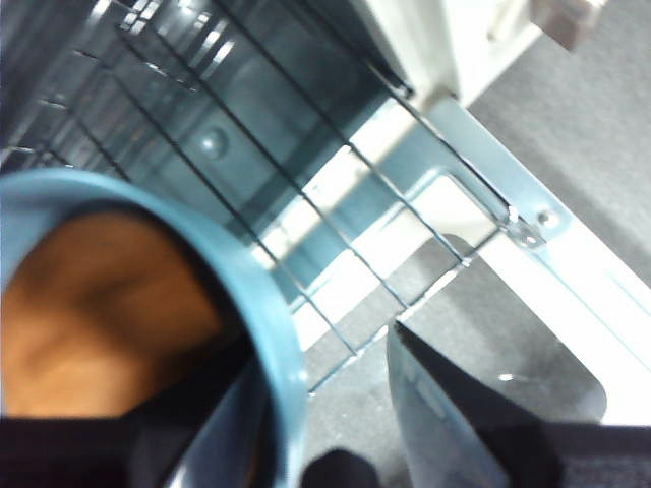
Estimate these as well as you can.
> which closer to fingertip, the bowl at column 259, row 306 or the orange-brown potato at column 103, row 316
Nearer: the bowl
